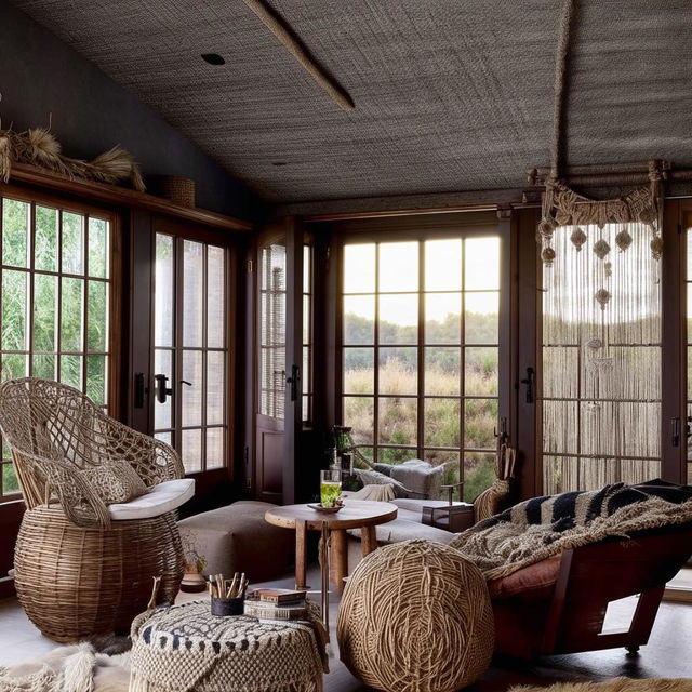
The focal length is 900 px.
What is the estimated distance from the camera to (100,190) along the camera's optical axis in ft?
15.1

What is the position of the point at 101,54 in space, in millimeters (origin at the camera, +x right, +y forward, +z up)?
(-1260, 4648, 1500)

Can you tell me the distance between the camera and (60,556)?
144 inches

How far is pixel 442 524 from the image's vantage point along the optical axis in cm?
503

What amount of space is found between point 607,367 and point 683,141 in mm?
1281

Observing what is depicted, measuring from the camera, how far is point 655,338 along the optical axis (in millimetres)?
5020

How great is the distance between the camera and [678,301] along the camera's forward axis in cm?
500

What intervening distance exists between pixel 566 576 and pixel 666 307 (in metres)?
2.35

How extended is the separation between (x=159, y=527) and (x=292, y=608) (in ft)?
4.05

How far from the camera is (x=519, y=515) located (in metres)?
3.83

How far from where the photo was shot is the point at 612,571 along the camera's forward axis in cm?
323

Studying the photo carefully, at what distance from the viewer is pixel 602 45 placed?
13.1 ft

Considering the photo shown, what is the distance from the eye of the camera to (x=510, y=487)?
5305 mm

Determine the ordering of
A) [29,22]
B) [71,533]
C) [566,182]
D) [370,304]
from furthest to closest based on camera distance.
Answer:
[370,304], [566,182], [29,22], [71,533]

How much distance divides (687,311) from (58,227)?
3410 mm

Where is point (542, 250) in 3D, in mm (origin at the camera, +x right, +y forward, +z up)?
(1145, 5270, 558)

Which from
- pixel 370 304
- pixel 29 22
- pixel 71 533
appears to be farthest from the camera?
pixel 370 304

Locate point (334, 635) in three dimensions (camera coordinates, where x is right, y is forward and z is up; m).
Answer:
(-0.05, 3.80, -1.22)

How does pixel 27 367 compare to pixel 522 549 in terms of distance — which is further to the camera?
pixel 27 367

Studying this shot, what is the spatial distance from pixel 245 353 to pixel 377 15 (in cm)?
259

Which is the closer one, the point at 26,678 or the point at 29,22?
the point at 26,678

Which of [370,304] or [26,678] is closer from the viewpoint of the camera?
[26,678]

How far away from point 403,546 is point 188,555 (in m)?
1.70
